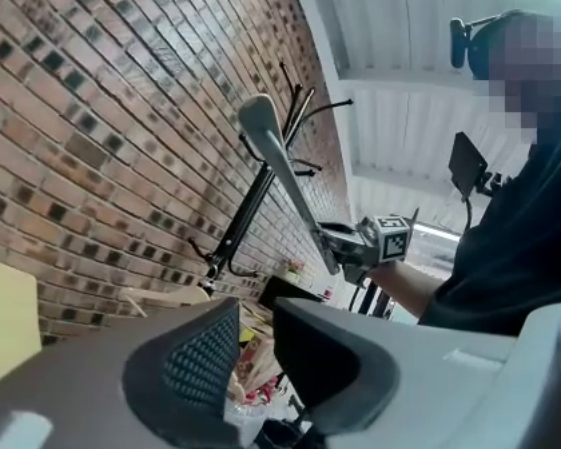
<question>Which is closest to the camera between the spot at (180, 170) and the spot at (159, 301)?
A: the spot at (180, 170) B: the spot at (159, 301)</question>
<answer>A</answer>
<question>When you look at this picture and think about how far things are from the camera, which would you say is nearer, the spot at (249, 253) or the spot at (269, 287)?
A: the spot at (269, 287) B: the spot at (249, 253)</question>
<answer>B</answer>
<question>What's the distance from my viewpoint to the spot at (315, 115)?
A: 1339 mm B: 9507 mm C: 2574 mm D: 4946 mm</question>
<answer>A</answer>
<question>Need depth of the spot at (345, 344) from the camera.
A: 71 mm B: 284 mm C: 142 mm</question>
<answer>A</answer>
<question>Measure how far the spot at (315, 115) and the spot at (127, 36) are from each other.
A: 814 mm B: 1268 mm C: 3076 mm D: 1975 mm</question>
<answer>B</answer>
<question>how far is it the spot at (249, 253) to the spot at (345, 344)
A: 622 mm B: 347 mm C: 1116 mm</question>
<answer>C</answer>
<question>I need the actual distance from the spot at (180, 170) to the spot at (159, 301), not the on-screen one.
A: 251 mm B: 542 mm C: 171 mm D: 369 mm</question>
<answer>B</answer>
